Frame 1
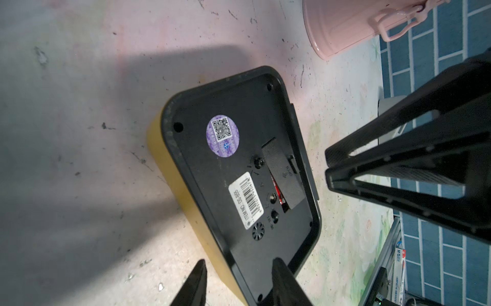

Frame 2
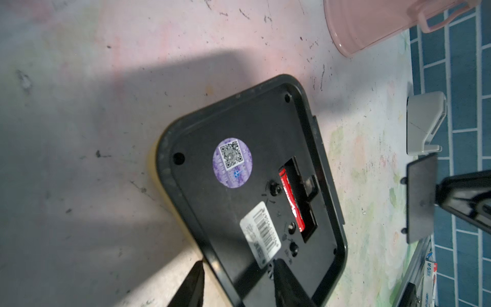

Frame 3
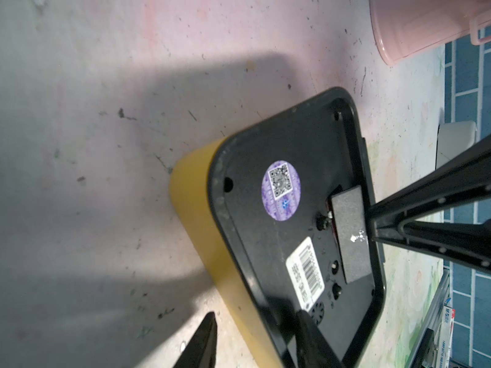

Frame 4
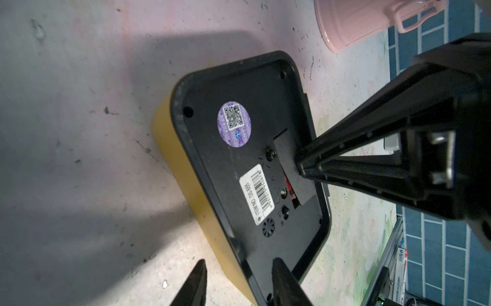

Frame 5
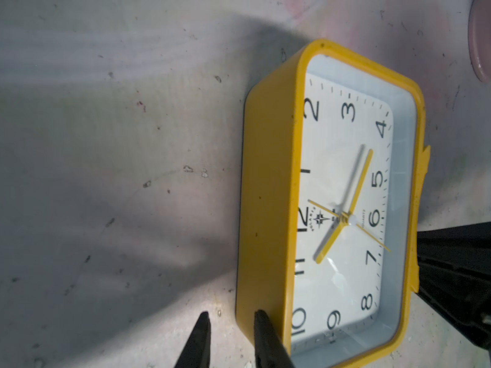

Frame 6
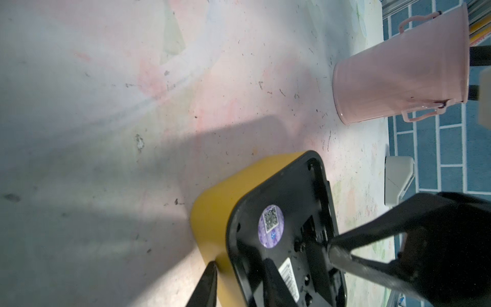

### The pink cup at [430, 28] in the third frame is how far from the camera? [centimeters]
Approximately 18.3 centimetres.

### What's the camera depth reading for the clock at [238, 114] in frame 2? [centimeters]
9.3 centimetres.

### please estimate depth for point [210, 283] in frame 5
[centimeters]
The camera is 10.8 centimetres from point [210, 283] in frame 5.

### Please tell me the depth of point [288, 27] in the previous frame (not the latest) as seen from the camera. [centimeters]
12.9 centimetres from the camera.

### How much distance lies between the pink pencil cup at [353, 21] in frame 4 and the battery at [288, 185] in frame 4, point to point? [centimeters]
About 20.0 centimetres.

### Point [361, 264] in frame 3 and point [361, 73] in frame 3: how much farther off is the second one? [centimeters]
7.3 centimetres.

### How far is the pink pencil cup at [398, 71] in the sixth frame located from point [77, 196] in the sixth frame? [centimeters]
That's roughly 29.2 centimetres.

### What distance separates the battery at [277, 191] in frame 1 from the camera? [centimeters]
Somewhere near 13.2 centimetres.

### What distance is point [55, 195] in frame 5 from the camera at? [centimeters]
Approximately 7.8 centimetres.

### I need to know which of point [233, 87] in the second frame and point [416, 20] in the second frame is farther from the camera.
My answer is point [416, 20] in the second frame.

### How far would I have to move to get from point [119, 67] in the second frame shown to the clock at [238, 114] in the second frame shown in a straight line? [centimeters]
~6.4 centimetres

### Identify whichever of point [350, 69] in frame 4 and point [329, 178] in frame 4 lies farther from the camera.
Point [350, 69] in frame 4 lies farther out.

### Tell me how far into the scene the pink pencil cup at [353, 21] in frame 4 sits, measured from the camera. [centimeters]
The depth is 19.2 centimetres.

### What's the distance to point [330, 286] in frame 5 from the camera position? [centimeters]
About 12.0 centimetres from the camera.

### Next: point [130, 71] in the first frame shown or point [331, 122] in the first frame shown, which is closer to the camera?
Point [130, 71] in the first frame shown, it seems.

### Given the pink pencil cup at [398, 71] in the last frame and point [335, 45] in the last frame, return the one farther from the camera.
Point [335, 45] in the last frame, I'd say.

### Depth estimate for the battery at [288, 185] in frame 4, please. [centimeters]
Maybe 12.5 centimetres.

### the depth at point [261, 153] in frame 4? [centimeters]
Approximately 10.8 centimetres.

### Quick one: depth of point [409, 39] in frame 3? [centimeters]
I'd say 19.6 centimetres.

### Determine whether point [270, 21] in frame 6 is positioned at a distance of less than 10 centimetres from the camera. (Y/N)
N

